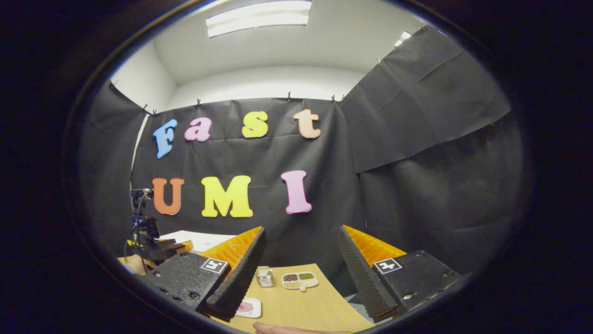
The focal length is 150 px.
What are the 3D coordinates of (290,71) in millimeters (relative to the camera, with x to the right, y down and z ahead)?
(-105, -1670, 1754)

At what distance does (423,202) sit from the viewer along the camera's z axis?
49.7 cm

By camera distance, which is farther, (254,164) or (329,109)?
(329,109)

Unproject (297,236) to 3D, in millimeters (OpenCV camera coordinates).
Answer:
(-1, 488, 870)

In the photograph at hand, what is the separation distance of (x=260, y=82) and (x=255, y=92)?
67.8 centimetres

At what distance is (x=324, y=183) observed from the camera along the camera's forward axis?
1.004 m

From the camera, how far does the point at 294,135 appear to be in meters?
1.053

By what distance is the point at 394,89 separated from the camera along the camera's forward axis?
1.913 feet

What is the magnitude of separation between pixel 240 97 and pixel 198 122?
436 millimetres

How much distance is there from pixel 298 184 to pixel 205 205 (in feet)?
2.094

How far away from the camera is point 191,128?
2.985 ft

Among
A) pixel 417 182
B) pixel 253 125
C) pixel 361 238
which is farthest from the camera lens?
pixel 253 125

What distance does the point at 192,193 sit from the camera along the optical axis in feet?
2.654

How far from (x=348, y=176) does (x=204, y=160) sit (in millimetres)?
1026

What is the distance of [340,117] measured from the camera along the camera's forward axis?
1158mm

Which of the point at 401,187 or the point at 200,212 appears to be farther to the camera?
the point at 200,212

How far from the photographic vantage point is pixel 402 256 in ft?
0.215
